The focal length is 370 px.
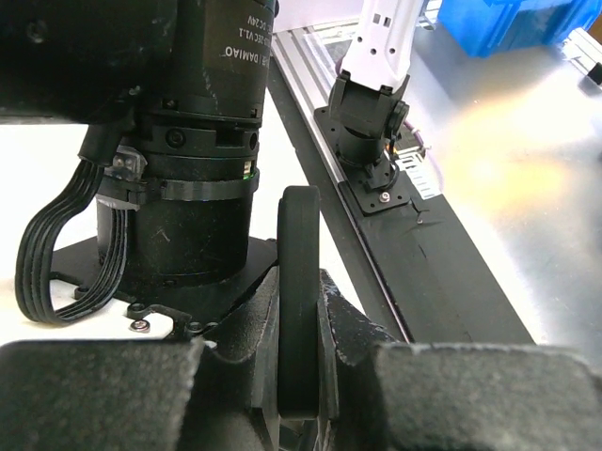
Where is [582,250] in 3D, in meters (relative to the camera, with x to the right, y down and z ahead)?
(0.368, 0.025, 0.480)

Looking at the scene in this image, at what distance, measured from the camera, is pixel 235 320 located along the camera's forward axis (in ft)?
0.295

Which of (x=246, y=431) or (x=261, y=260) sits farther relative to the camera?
(x=261, y=260)

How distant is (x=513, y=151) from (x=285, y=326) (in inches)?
22.66

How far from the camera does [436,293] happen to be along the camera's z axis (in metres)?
0.440

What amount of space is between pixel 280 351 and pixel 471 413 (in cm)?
8.2

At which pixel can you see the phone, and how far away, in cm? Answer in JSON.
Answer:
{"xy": [299, 254], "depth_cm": 11.3}

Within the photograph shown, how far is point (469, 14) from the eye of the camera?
2.082 feet

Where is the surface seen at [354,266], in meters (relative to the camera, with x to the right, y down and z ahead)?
(0.063, 0.043, 0.459)

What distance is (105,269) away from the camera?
0.121 metres

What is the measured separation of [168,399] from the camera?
3.4cm

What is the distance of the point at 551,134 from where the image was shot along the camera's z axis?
0.580 metres

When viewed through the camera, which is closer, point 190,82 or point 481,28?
point 190,82

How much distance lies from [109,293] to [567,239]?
556mm

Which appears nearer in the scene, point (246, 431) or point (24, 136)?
point (246, 431)

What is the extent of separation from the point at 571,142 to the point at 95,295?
0.689 metres

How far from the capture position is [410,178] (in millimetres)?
522

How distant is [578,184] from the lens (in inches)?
21.00
